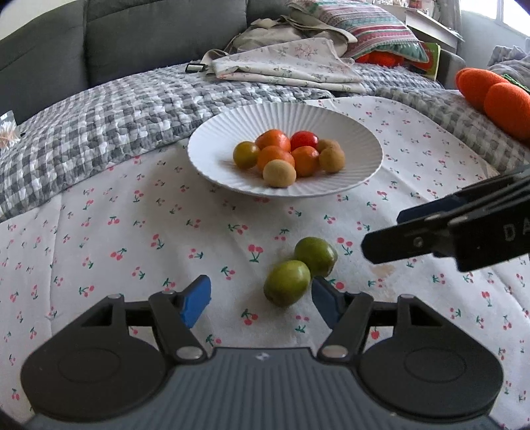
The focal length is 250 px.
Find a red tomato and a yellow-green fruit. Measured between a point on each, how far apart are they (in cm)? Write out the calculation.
Red tomato: at (300, 138), depth: about 26.6 cm
Yellow-green fruit: at (288, 281), depth: about 15.8 cm
Offset in the image plane: about 13.6 cm
Depth offset = 26.6 - 15.8 = 10.8 cm
Straight-line distance = sqrt(offset in the image plane^2 + depth offset^2) = sqrt(13.6^2 + 10.8^2) = 17.4 cm
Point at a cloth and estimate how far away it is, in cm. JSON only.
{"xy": [146, 226], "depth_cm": 22.3}
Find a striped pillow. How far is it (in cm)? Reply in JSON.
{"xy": [378, 30], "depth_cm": 47.8}
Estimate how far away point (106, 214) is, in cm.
23.3
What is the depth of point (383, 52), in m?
0.568
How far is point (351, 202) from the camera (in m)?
0.237
